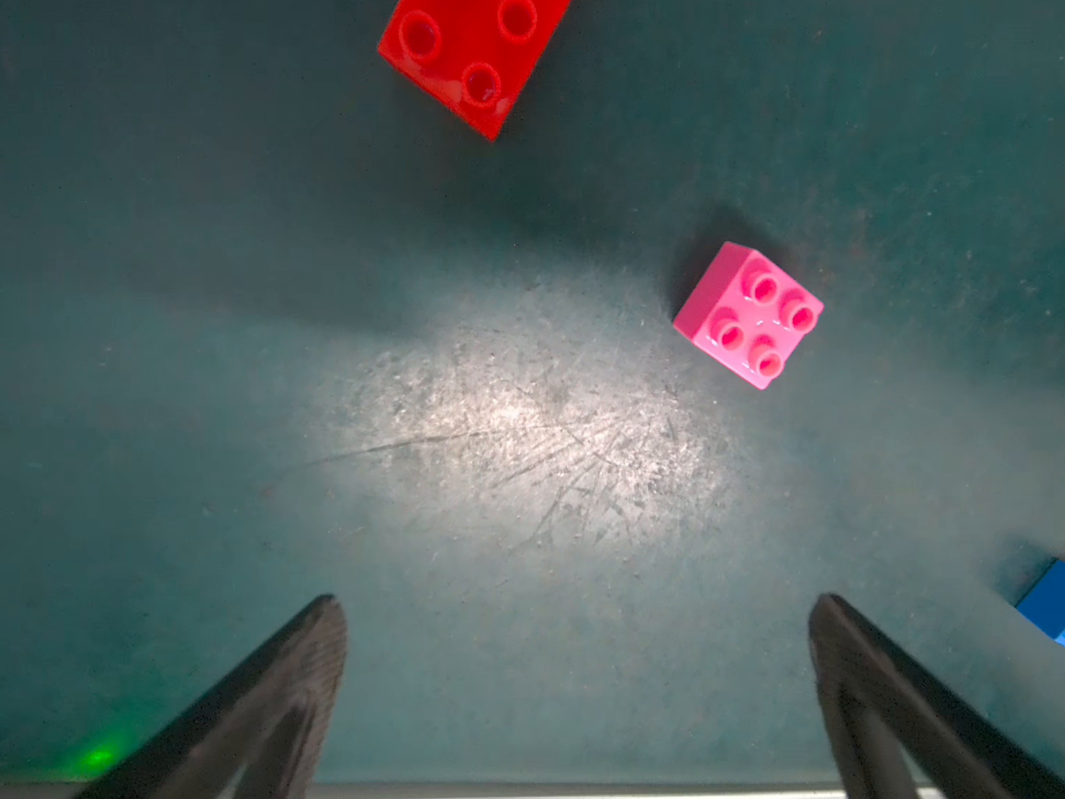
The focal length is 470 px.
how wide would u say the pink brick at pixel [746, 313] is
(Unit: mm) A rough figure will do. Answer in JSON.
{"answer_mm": 36}

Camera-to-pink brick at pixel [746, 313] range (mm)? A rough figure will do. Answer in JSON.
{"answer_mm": 143}

